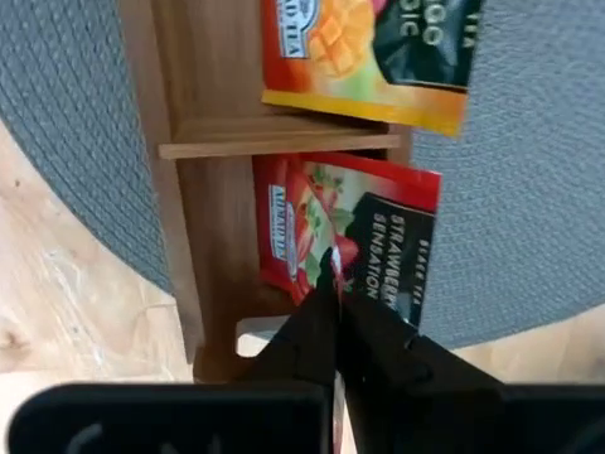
camera range to the flat red tea bag @ (349, 233) (m) = 0.132
pixel (208, 43) observed depth (m) = 0.139
pixel (363, 249) z distance from camera (m) = 0.130
direct distance pixel (363, 249)–the flat red tea bag @ (349, 233) (m) = 0.007
